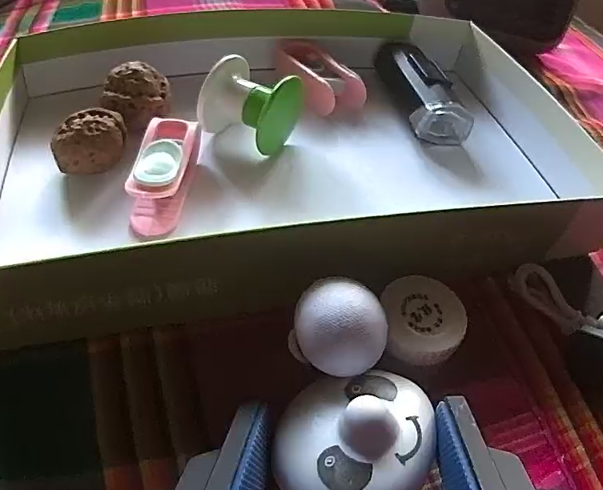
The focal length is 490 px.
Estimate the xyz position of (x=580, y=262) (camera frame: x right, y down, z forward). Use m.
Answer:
(0.116, 0.006, 0.182)

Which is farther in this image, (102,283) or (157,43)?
(157,43)

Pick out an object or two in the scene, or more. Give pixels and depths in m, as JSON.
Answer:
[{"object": "panda toy", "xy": [353, 450], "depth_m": 0.100}, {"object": "box", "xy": [273, 262], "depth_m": 0.131}]

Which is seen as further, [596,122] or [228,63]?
[596,122]

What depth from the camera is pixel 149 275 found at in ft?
0.402

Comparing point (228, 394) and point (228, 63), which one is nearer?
point (228, 394)

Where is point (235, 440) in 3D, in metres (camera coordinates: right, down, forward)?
(-0.014, 0.040, 0.096)

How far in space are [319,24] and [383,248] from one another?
0.145m

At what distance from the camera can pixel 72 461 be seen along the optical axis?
0.366 feet

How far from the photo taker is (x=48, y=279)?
0.369ft

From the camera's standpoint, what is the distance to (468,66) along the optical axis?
0.840ft

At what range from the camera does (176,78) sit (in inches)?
8.94

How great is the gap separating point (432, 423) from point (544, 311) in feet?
0.251

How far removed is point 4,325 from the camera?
12.0cm

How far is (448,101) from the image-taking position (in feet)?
0.675

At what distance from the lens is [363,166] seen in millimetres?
199

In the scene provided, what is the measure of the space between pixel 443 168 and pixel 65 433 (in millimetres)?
176

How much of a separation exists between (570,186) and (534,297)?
0.068 metres
